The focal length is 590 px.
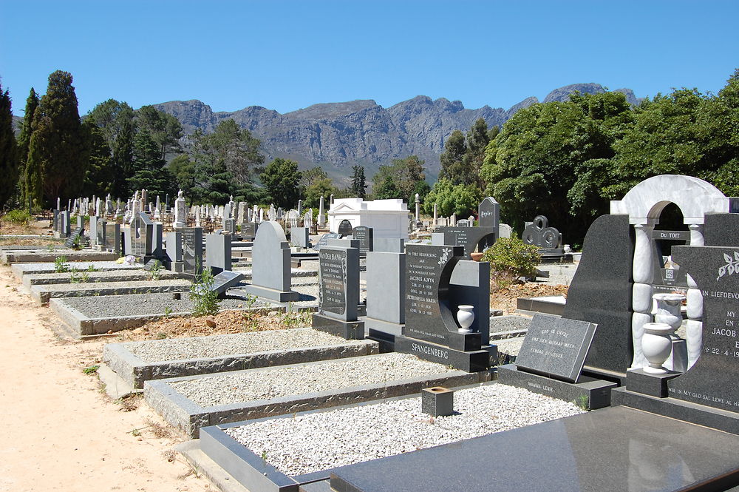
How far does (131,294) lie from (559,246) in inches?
680

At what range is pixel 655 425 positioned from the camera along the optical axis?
4.63 meters

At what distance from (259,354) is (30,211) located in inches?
1548

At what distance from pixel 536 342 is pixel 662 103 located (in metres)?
20.6

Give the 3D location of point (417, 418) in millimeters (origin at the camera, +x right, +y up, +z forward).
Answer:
(397, -1412, 4875)

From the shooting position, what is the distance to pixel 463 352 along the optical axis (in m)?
6.48

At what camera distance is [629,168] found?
76.2 feet

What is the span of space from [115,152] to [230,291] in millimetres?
58557

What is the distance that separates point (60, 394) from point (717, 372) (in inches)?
238

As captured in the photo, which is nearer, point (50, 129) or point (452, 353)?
point (452, 353)

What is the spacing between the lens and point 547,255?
2156 cm

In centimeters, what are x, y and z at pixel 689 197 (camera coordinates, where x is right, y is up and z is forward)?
(301, 46, 558)

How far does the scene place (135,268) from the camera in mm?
15539

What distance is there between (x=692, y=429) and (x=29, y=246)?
23003 mm

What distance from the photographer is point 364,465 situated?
373 cm

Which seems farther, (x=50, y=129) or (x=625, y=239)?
(x=50, y=129)

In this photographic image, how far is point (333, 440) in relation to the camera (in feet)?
14.2

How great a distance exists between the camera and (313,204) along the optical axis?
2869 inches

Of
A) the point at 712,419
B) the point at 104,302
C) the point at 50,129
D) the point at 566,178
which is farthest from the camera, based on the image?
the point at 50,129

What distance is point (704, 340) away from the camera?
470cm

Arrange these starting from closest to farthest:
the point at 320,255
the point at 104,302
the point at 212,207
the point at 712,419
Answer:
the point at 712,419, the point at 320,255, the point at 104,302, the point at 212,207

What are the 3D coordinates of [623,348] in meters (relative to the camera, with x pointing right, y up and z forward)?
(2.45, -0.99, 5.74)

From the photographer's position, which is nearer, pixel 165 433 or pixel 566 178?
pixel 165 433
